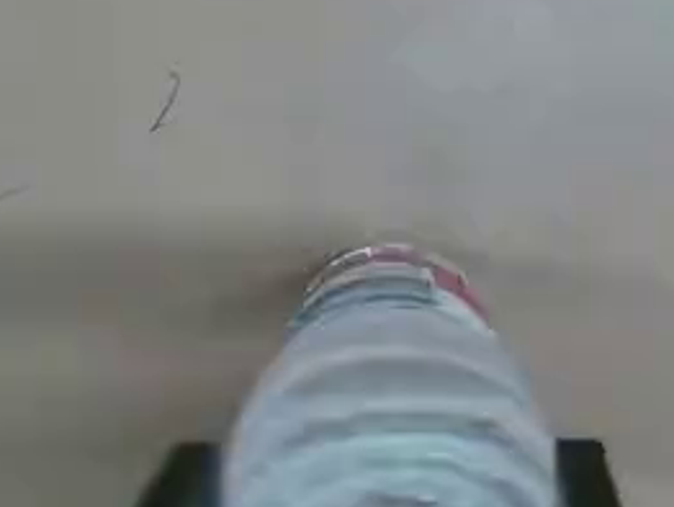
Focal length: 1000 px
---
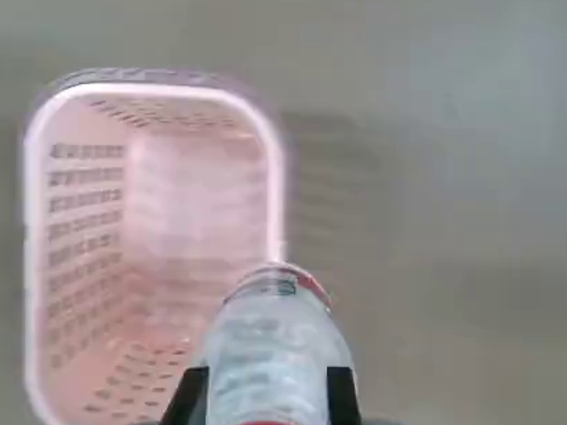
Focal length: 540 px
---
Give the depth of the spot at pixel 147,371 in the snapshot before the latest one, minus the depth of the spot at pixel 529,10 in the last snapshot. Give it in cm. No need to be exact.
-19cm
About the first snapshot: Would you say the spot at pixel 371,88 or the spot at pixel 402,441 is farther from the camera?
the spot at pixel 371,88
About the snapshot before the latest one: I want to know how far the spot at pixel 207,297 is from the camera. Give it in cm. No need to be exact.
33cm
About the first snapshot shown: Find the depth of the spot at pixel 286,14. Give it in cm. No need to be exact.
32cm
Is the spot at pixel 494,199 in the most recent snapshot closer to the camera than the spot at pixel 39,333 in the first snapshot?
no
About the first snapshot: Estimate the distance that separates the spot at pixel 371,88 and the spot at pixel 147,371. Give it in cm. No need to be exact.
12cm
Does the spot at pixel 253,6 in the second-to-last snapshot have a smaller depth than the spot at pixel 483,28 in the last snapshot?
yes
